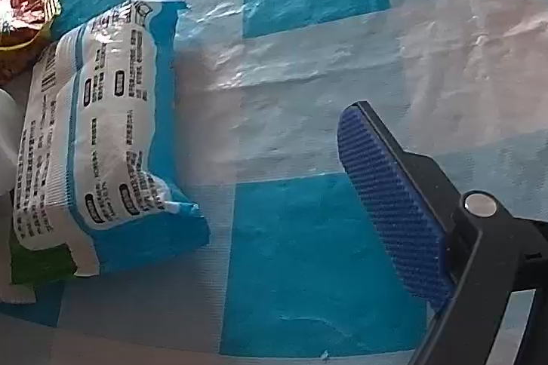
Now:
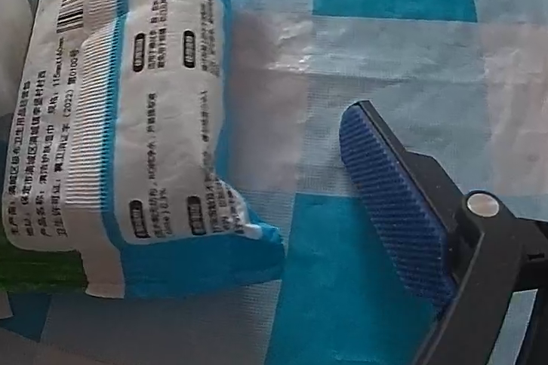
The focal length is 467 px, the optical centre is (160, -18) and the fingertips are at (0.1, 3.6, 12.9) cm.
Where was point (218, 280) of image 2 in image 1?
[160, 251]
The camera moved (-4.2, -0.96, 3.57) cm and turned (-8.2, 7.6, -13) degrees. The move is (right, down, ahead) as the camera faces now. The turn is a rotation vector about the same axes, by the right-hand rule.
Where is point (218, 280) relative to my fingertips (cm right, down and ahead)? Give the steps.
Match in image 1: (160, 251)
Lens distortion: too large to triangulate
Estimated depth ≈ 8.4 cm
Right of the camera ≈ 1.2 cm
Down from the camera ≈ 6.4 cm
From the fingertips = (right, down, depth) - fingertips = (1.2, 6.4, 8.4) - (0.1, 3.6, 12.9) = (1.1, 2.8, -4.5) cm
If I closed now, would that point be between the fingertips? no
